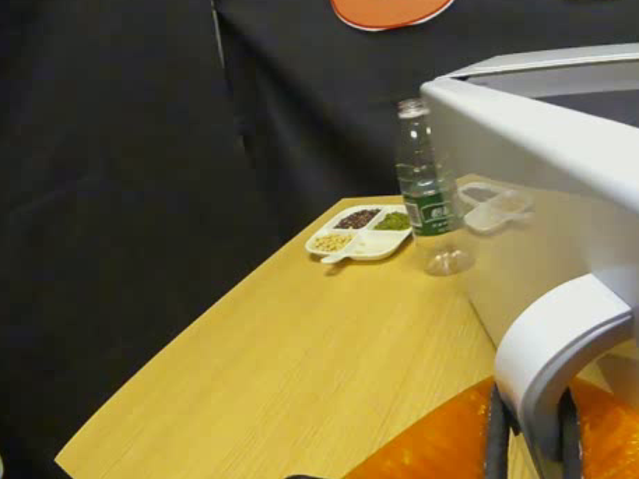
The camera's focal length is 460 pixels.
The camera sees point (227, 326) at a depth of 517 millimetres.
Point (592, 25) appears at a camera distance of 541 millimetres.
Measured from the camera, point (400, 321) is 426 millimetres away.
Of point (358, 256) and point (376, 34), the more remote from the camera is point (376, 34).
Point (326, 45) is at a depth of 767 millimetres.
The estimated depth of point (497, 45) from the camera is 633 millimetres.
